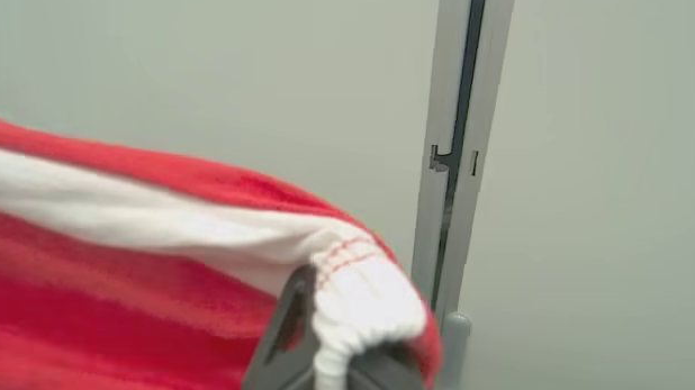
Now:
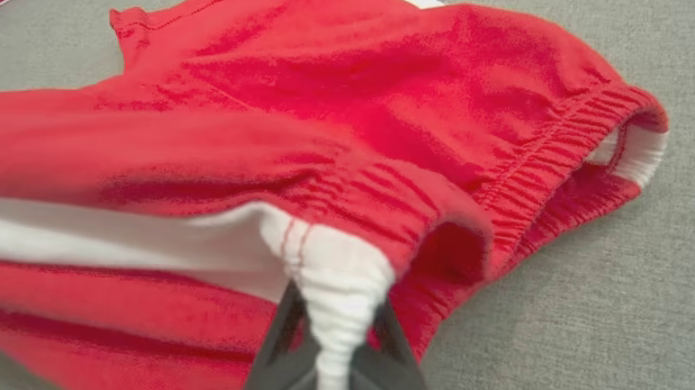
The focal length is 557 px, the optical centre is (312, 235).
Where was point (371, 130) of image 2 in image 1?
out of view
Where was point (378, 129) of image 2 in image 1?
out of view
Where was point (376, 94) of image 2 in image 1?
out of view
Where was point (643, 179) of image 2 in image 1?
out of view
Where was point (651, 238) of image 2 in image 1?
out of view
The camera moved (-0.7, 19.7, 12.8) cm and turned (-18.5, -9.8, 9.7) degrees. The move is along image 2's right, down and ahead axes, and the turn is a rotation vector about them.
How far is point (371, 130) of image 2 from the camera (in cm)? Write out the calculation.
Match in image 1: out of view, so can't triangulate
Estimated depth ≈ 23.0 cm
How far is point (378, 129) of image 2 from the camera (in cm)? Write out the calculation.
Match in image 1: out of view, so can't triangulate
Estimated depth ≈ 22.9 cm
